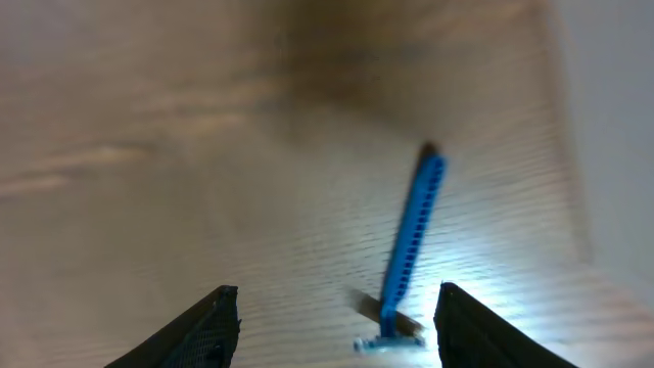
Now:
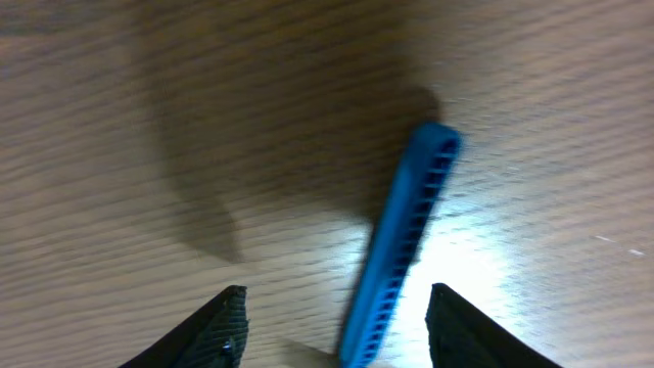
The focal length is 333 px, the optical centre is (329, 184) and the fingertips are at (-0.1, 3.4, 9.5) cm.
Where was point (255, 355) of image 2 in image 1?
[332, 297]
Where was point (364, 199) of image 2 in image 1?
[396, 197]
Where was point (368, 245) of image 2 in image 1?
[400, 225]
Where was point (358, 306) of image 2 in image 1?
[393, 265]
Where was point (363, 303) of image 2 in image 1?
[395, 264]
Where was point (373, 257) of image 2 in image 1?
[401, 234]
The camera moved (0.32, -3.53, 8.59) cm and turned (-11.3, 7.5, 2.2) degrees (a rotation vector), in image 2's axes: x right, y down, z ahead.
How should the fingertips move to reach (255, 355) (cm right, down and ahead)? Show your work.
In image 1: (332, 297)
Lens distortion: small
Corrected for the turn = (332, 297) rotated by (11.3, -7.5, -2.2) degrees = (292, 229)
Parallax in y = 229 − 355 = -126 px
Pixels from centre = 229 − 184 = 45 px
Depth = (focal length × move down − pixels from centre × move ahead) ÷ parallax = (333 × (-3.53) − 45 × 8.59) ÷ (-126) = (-1175.49 − 386.55) ÷ (-126) = -1562.04 ÷ (-126) = 12.4 cm
Right of the camera = (x − centre x) × depth ÷ focal length = (255 − 329) × 12.4 ÷ 333 = -2.8 cm
Down from the camera = (y − centre y) × depth ÷ focal length = (355 − 184) × 12.4 ÷ 333 = 6.4 cm
From the fingertips = (right, down, depth) − fingertips = (-2.8, 6.4, 12.4) − (-0.1, 3.4, 9.5) = (-2.7, 3.0, 2.9) cm
Is that point where the fingertips would close? no
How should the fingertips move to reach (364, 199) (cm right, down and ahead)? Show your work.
In image 1: (396, 197)
Lens distortion: small
Corrected for the turn = (396, 197) rotated by (11.3, -7.5, -2.2) degrees = (351, 129)
Parallax in y = 129 − 199 = -70 px
Pixels from centre = 129 − 184 = -55 px
Depth = (focal length × move down − pixels from centre × move ahead) ÷ parallax = (333 × (-3.53) − (-55) × 8.59) ÷ (-70) = (-1175.49 − (-472.45)) ÷ (-70) = -703.04 ÷ (-70) = 10.0 cm
Right of the camera = (x − centre x) × depth ÷ focal length = (364 − 329) × 10.0 ÷ 333 = 1.1 cm
Down from the camera = (y − centre y) × depth ÷ focal length = (199 − 184) × 10.0 ÷ 333 = 0.5 cm
From the fingertips = (right, down, depth) − fingertips = (1.1, 0.5, 10.0) − (-0.1, 3.4, 9.5) = (1.2, -2.9, 0.5) cm
Is that point where the fingertips would close? no
